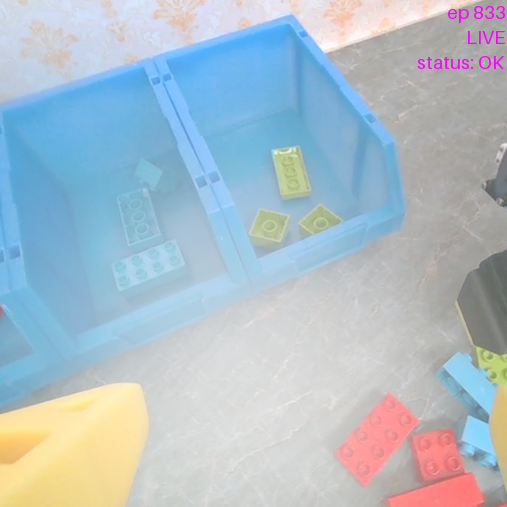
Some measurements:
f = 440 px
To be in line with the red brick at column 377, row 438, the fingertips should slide 0.046 metres right.
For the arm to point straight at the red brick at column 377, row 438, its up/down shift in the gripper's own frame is 0.203 metres down.
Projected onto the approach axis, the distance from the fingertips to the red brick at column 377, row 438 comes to 0.162 metres.
